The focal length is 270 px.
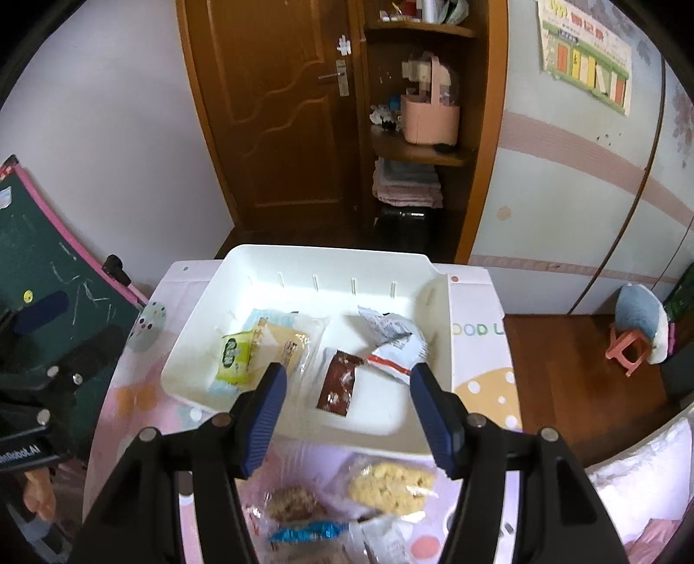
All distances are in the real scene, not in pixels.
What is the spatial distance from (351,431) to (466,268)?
33.2cm

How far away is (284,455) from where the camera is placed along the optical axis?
269 millimetres

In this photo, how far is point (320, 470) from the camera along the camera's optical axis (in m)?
0.256

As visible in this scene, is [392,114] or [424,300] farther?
[392,114]

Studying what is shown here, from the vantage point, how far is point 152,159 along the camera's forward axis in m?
0.812

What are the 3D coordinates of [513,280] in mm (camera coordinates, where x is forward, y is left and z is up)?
(957, -697, 75)

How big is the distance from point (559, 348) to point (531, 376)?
0.261 metres

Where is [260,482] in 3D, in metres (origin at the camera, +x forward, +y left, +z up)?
(0.246, 0.103, -0.217)

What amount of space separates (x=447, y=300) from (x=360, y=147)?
46.23 inches

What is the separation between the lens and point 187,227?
1.158 meters

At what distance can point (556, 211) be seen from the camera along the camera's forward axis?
0.669 m

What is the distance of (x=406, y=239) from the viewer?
1131 millimetres

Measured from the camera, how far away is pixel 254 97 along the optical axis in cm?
99.3

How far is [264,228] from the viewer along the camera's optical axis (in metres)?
1.676

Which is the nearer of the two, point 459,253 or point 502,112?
point 502,112

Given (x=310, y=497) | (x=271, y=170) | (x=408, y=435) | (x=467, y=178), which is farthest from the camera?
(x=271, y=170)

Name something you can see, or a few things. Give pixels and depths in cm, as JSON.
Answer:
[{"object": "yellow puffed bar", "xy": [393, 482], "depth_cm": 21.8}, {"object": "brown bar", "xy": [291, 503], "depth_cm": 20.9}]

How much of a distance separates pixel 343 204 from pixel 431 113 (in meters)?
0.896
